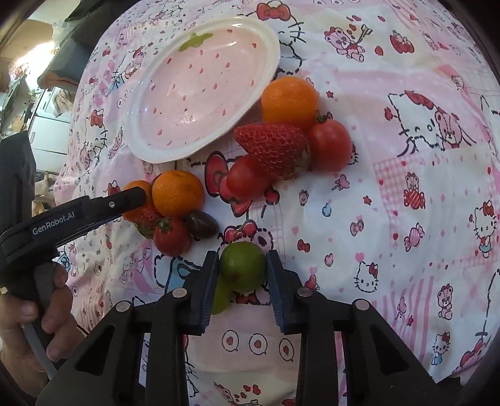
<question>Checking: how far is the strawberry at pixel 272,150 from my camera right now (centimeters)? Leave out the unit.</question>
<answer>9.7</answer>
<question>I want the one farther from the camera, the green round fruit at pixel 242,265 or the dark oval fruit at pixel 202,223.</question>
<answer>dark oval fruit</answer>
<question>Estimate the real-world distance between the strawberry-print bowl at pixel 266,47 and the small tomato at pixel 170,236. (Unit: centimeters) Leave out the unit.</question>
<answer>18.5</answer>
<question>Measure the green round fruit at pixel 242,265 to the strawberry at pixel 272,150, straight line. (Unit: centimeters) Leave out the unit.</question>
<answer>6.8</answer>
<question>how far away is the strawberry-print bowl at pixel 266,47 from the camera in this shot
(Unit: centimeters) Leave out the unit.</question>
<answer>13.2</answer>
